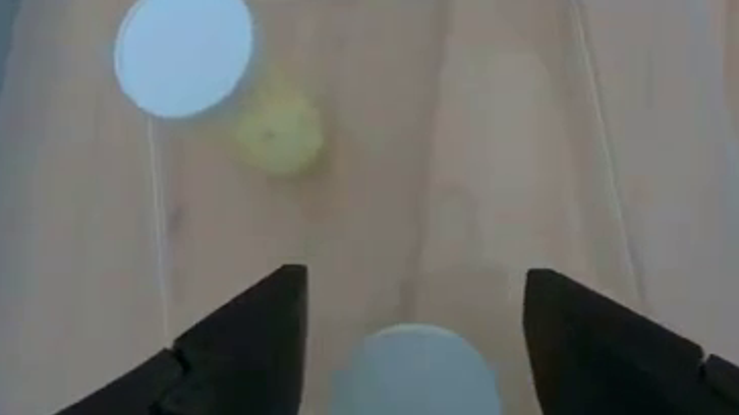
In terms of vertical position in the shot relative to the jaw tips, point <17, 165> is further up.
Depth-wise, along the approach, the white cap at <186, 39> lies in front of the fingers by 6 mm.
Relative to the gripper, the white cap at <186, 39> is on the left.
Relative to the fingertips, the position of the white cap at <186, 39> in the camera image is higher.
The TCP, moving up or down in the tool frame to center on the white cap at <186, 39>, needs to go 42 mm up.
